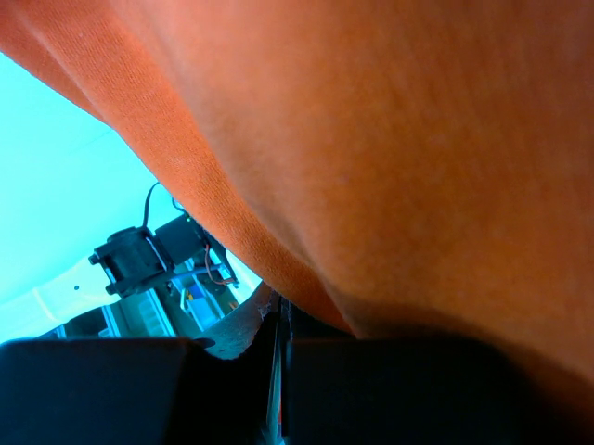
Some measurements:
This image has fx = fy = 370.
<question>Is it pixel [119, 60] or pixel [58, 259] that's closer to the camera?</question>
<answer>pixel [119, 60]</answer>
<question>Distance from camera: which is greater, pixel [255, 312] or pixel [32, 146]?</question>
<answer>pixel [32, 146]</answer>
<question>Am I right that pixel [288, 285] is closer to the camera than pixel [238, 351], or not? Return a boolean.</question>
<answer>false</answer>
<question>Need depth of pixel [251, 210] from the camera.</question>
<answer>approximately 8.3cm</answer>
<question>Determine the distance from pixel [58, 259] to pixel [32, 146].</question>
<answer>approximately 26.6cm</answer>
<question>how far is it pixel [251, 210] to pixel [288, 285]</question>
<answer>approximately 2.0cm</answer>
